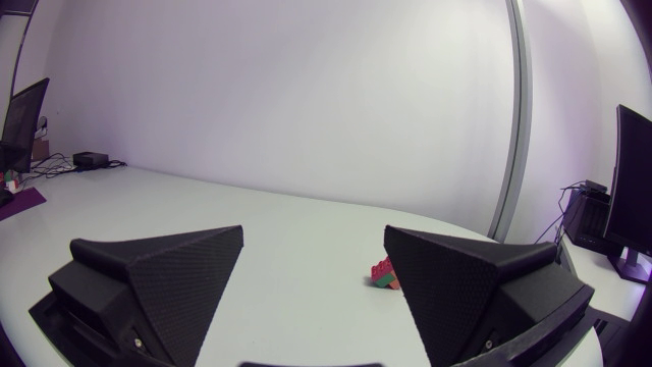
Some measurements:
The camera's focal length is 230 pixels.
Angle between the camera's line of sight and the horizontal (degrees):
14
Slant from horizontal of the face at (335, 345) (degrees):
0
